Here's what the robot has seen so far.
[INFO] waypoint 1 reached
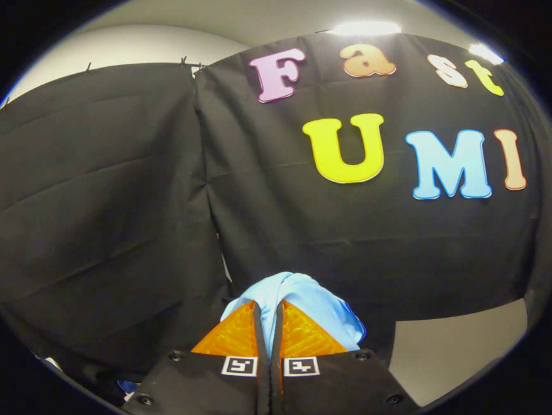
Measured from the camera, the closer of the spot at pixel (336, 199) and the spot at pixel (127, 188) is the spot at pixel (127, 188).
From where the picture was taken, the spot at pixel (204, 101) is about 0.859 m away.
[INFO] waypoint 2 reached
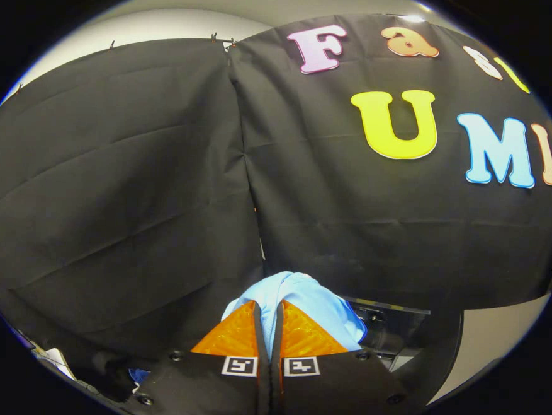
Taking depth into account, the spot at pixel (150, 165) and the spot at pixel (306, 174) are 0.583 m apart.
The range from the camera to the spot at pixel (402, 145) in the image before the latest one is 0.671 m.
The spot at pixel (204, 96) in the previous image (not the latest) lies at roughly 0.857 m from the camera.
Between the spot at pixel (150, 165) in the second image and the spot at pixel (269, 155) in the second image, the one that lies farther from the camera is the spot at pixel (269, 155) in the second image.
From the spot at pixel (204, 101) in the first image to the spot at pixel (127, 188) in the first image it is 0.605 m.
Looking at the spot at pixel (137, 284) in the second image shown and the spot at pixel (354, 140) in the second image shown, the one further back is the spot at pixel (354, 140) in the second image shown.
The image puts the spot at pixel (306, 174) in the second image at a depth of 0.817 m.
